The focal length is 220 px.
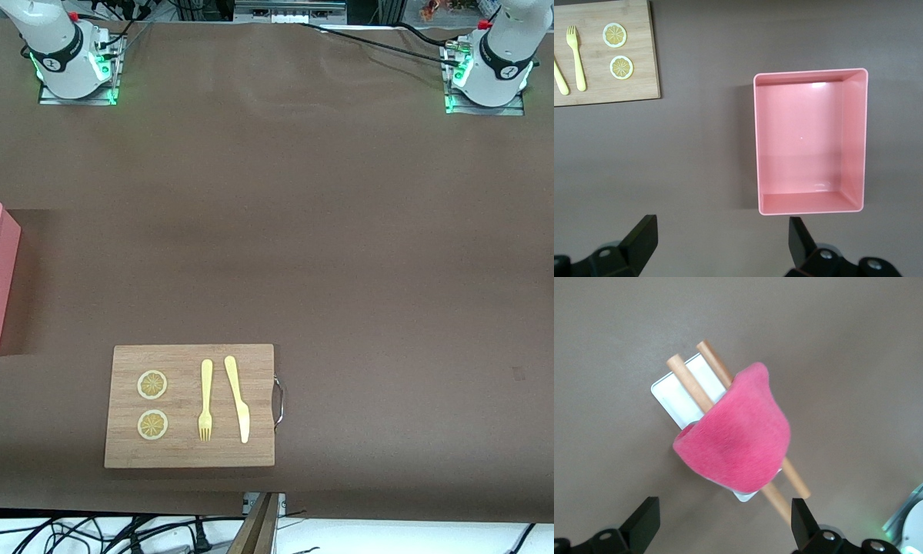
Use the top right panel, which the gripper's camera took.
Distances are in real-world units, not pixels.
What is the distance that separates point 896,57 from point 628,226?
856 mm

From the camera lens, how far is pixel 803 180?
1.994ft

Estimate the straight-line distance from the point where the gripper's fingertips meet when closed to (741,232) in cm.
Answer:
51.7

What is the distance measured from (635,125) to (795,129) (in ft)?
1.409

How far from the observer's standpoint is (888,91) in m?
0.562

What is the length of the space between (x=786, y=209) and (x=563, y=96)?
2.105ft

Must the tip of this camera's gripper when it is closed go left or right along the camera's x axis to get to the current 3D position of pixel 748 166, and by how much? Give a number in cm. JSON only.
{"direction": "right", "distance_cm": 3.4}

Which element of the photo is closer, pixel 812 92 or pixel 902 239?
pixel 812 92

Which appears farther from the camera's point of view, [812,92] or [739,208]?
[739,208]

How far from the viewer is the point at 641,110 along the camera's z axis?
593 millimetres

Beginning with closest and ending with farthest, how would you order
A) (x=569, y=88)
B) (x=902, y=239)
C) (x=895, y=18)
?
(x=895, y=18)
(x=569, y=88)
(x=902, y=239)

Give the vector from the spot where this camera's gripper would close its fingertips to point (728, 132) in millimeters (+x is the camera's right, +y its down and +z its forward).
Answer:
(-20, -78, 431)

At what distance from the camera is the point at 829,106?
575 mm

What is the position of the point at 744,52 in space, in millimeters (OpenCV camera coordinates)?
(10, -219, 562)

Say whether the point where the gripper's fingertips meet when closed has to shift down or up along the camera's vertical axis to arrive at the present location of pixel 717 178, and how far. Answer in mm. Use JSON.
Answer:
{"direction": "down", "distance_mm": 48}

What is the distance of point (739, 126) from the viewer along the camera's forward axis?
23.28 inches

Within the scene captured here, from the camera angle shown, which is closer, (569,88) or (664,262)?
(569,88)

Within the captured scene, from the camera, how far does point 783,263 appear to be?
64.6cm

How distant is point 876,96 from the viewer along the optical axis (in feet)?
1.855

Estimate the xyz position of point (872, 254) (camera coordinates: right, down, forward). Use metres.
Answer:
(0.379, 0.328, 0.631)

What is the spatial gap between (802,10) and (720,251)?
2.248ft

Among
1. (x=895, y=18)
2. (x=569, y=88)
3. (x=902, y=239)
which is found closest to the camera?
(x=895, y=18)

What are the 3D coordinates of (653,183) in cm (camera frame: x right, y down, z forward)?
(-24.1, 12.4, 62.4)

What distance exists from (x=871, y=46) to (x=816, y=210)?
42.4 centimetres

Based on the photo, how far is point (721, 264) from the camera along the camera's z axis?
0.654 metres

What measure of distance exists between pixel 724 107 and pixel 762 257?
17.57 inches

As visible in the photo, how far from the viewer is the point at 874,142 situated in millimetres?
584
